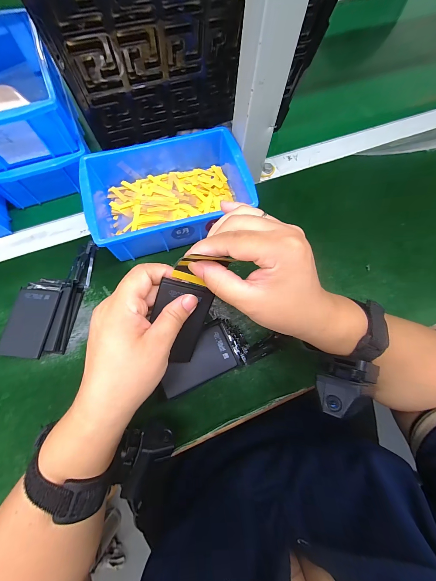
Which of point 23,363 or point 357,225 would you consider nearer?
point 23,363

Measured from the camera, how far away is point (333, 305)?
0.183 m

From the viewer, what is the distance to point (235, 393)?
0.266m

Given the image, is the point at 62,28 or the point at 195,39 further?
the point at 195,39

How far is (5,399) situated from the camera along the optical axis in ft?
0.848

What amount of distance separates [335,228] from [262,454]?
306mm

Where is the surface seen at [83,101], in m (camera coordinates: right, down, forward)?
(-0.151, -0.211, 0.263)

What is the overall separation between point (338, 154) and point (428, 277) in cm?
23.9

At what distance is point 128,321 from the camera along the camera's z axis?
0.161m

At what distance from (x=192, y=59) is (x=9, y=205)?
31.6cm

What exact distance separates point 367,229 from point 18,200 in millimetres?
495

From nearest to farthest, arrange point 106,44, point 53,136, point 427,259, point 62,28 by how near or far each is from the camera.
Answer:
point 62,28
point 106,44
point 53,136
point 427,259

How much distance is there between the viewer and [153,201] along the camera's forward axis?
324mm

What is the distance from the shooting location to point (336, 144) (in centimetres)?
40.3

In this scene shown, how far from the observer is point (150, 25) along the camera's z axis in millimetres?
218

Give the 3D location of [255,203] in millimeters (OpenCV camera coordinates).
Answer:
(44, -104, 279)

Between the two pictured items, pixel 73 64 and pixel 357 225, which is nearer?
pixel 73 64

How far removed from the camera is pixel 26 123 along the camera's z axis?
0.830 feet

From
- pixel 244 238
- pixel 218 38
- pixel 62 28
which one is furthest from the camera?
pixel 218 38

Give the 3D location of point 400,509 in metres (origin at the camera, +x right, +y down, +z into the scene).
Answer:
(0.134, 0.161, 0.172)

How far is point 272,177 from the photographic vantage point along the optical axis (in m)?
0.373

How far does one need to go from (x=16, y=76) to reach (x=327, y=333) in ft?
1.794

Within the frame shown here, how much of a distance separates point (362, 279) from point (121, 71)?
0.375 m
